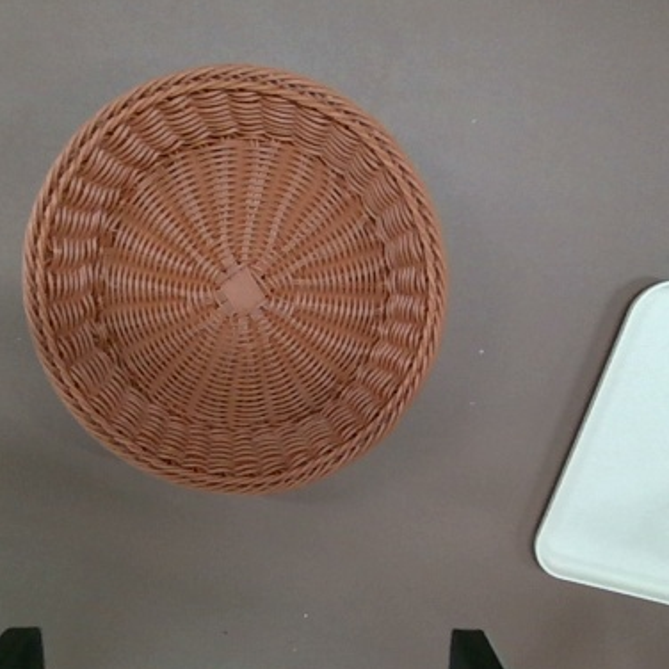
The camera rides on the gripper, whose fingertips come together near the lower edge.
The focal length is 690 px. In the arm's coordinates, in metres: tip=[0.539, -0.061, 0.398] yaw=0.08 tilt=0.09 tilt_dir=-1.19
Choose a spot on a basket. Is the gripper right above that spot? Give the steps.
Basket: pixel (237, 294)
Spot straight below the gripper: (271, 362)
Error right in the image ≈ -0.024 m
Error up in the image ≈ 0.052 m
Image right, in the arm's axes = (cos(yaw), sin(yaw)) = (cos(0.08), sin(0.08)) = (0.997, 0.080)
Image up, in the arm's axes = (-sin(yaw), cos(yaw)) = (-0.080, 0.997)
Move = error right × image right + error up × image up = -0.024 × (0.997, 0.080) + 0.052 × (-0.080, 0.997) = (-0.028, 0.050) m
New position = tip + move = (0.539, -0.061) + (-0.028, 0.050) = (0.511, -0.011) m
Length of the move = √((-0.028)² + 0.050²) = 0.057 m
Lined up (within 0.02 m)? 0.057 ≥ 0.02, so no
